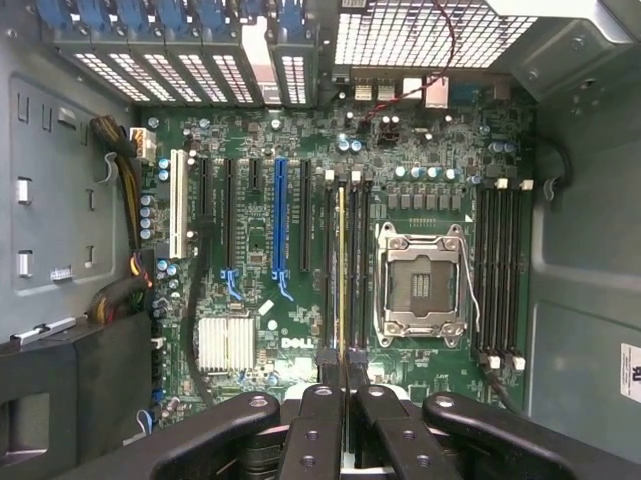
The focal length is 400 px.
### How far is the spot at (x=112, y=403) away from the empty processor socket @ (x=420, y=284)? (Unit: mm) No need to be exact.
236 millimeters

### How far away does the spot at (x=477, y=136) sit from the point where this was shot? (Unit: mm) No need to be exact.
323 millimeters

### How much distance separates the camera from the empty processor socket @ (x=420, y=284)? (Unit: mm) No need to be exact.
323 millimeters

